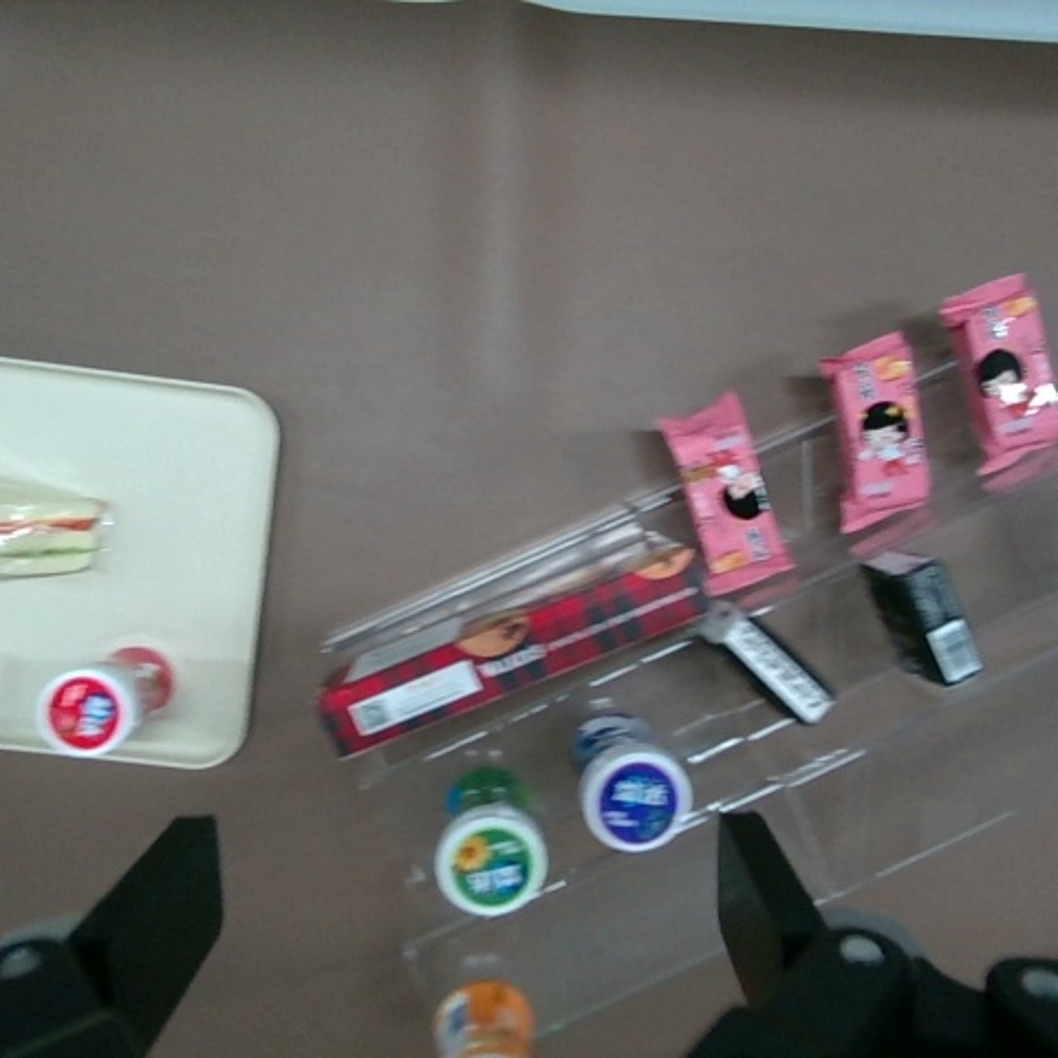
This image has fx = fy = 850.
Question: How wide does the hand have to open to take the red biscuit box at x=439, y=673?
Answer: 4.5 cm

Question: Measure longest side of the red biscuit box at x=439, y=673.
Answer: 23.5 cm

